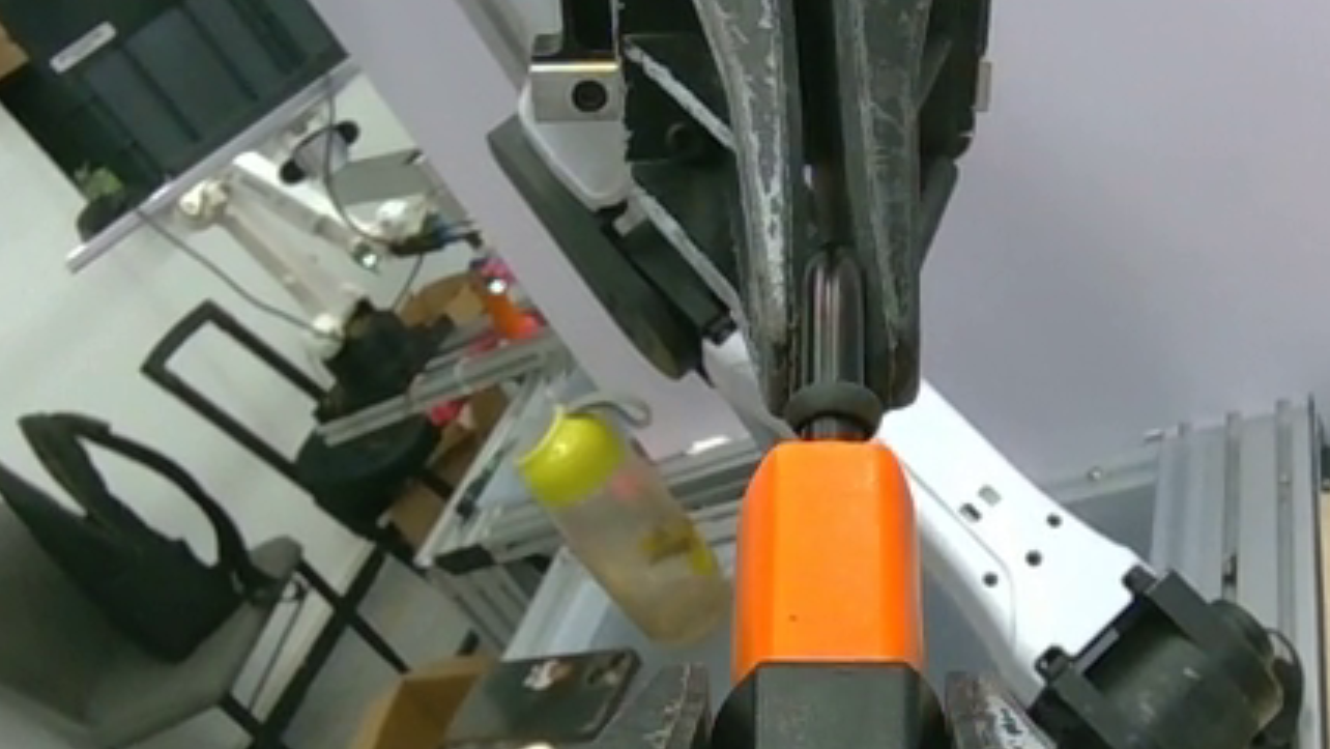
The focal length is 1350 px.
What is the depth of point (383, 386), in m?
1.66
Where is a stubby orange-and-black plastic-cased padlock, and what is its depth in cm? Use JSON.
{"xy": [825, 731], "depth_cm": 12.1}
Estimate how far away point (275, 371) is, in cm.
225.3
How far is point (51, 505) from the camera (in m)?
2.19
